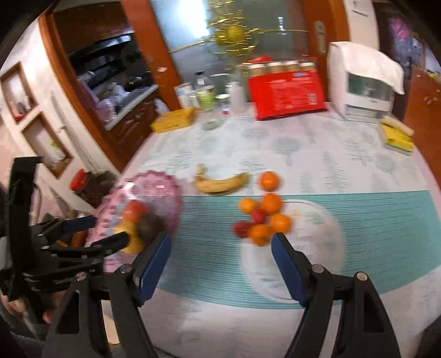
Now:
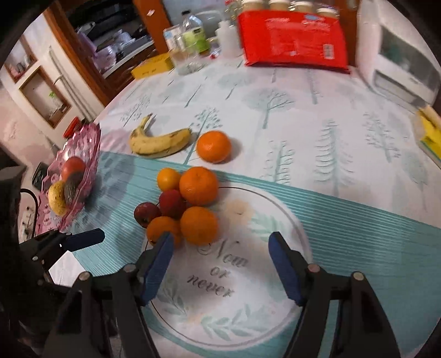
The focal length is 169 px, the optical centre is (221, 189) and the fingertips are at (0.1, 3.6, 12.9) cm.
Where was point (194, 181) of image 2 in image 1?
[272, 201]
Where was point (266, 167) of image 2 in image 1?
[301, 188]
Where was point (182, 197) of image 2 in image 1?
[263, 213]
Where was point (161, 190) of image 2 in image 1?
[245, 213]
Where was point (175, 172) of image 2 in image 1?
[252, 200]
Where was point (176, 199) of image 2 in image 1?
[262, 214]
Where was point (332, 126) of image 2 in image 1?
[327, 155]
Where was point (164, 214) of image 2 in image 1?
[257, 225]
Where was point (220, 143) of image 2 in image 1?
[275, 178]
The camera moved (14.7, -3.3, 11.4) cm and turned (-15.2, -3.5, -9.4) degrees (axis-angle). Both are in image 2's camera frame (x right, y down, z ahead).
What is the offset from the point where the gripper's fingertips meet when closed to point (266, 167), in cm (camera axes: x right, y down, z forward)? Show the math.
Same point in image 1: (301, 188)
Lens distortion: too large to triangulate
Estimated depth ≈ 21.1 cm
Right of the camera ≈ 5.8 cm
Down from the camera ≈ -2.8 cm
Offset = (right, down, depth) - fingertips = (5.8, -2.8, 21.1) - (0.1, 3.6, 12.9) = (5.7, -6.4, 8.2) cm
Between the fingers? no
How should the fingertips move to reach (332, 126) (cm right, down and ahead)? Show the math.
Same point in image 1: (327, 155)
Lens distortion: too large to triangulate
Estimated depth ≈ 21.9 cm
Right of the camera ≈ 18.2 cm
Down from the camera ≈ -10.3 cm
Offset = (right, down, depth) - fingertips = (18.2, -10.3, 21.9) - (0.1, 3.6, 12.9) = (18.1, -13.9, 9.0) cm
Between the fingers? no
